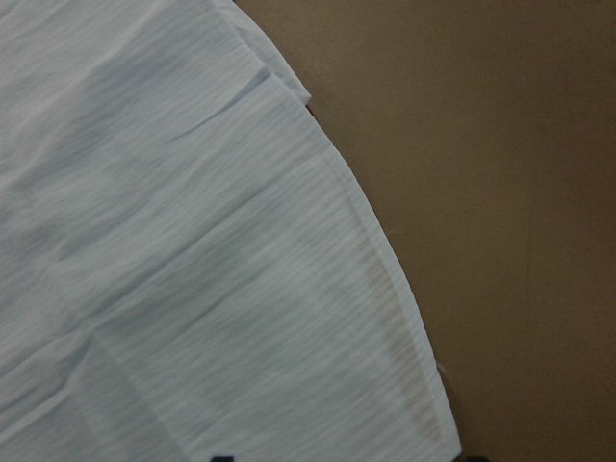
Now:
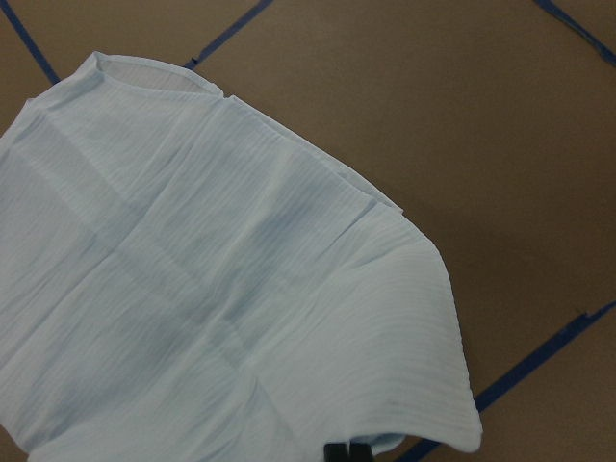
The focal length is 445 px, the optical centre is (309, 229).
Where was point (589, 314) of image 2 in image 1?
out of view
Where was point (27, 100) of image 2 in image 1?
out of view
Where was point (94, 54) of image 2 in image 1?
out of view
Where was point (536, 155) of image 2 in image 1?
out of view
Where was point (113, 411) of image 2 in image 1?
out of view
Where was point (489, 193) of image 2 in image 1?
out of view
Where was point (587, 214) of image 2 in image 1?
out of view
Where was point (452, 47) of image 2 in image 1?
out of view
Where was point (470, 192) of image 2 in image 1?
out of view
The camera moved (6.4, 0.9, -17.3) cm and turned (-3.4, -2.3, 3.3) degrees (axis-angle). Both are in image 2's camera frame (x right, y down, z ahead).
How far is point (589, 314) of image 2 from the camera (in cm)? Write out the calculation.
In image 1: out of view, so can't triangulate
Depth ≈ 32.7 cm
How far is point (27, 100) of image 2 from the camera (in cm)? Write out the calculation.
In image 1: out of view, so can't triangulate
Depth ≈ 47.0 cm
